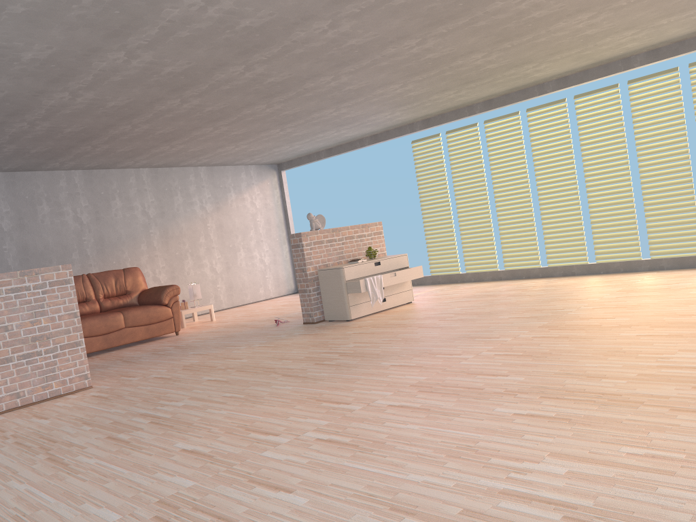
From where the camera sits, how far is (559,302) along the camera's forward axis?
5817 mm

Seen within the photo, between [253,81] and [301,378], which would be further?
[253,81]

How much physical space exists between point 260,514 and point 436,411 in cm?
116

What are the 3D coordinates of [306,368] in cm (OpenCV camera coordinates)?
(-31, 81, 453)

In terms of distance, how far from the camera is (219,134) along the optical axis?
7708 millimetres

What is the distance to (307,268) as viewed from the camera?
6.87m

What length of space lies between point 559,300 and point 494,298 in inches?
35.7

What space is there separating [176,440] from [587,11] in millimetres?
4543

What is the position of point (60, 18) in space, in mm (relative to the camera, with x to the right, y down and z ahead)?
(-1708, -1437, 3576)

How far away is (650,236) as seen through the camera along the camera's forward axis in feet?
23.0

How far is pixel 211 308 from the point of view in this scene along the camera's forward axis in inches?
348

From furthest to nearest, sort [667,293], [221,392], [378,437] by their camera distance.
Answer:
[667,293]
[221,392]
[378,437]

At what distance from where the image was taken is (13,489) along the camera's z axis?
283 centimetres

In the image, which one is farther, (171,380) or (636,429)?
(171,380)

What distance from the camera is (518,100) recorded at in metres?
7.88

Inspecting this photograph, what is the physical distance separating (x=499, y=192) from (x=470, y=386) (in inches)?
210

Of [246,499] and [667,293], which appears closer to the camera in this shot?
[246,499]

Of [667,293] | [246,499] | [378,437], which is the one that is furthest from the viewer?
[667,293]

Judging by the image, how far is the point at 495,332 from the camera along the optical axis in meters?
4.83

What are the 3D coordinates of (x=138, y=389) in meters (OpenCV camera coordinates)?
(-1.64, 1.00, 4.70)

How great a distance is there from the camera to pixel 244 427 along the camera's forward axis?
10.7 feet

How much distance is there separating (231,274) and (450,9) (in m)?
6.98

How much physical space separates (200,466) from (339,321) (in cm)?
406
